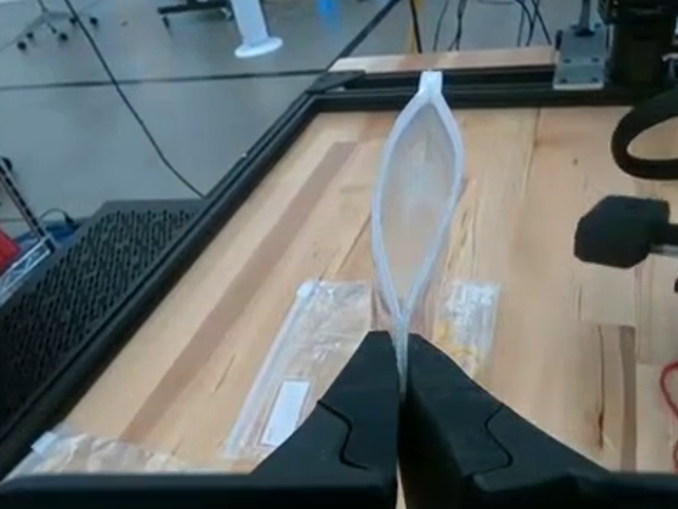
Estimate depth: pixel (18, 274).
Looks like 1241 millimetres.
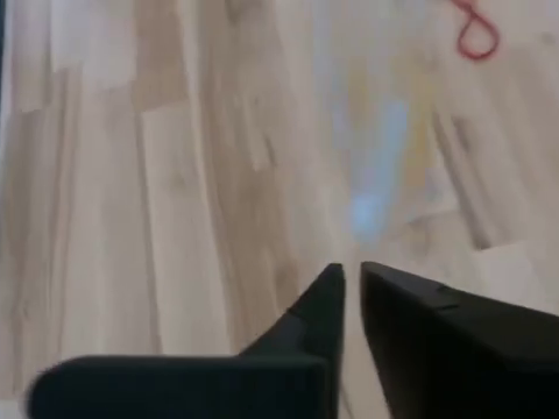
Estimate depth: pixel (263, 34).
Looks like 325 millimetres.
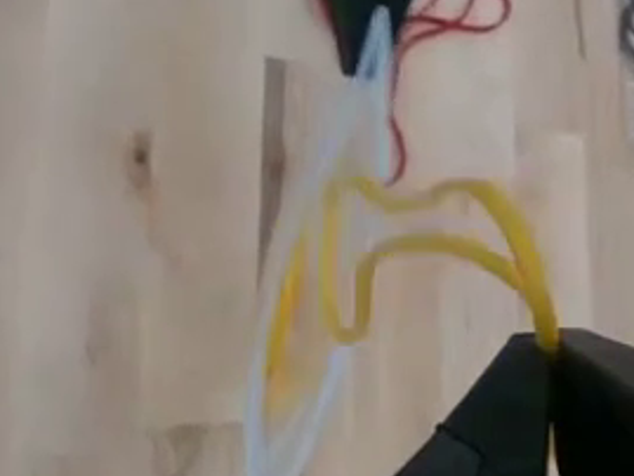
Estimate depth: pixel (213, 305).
Looks like 341 millimetres.
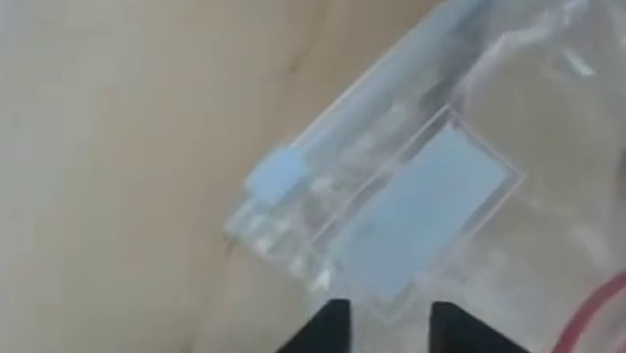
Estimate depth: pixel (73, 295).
Looks like 122 millimetres.
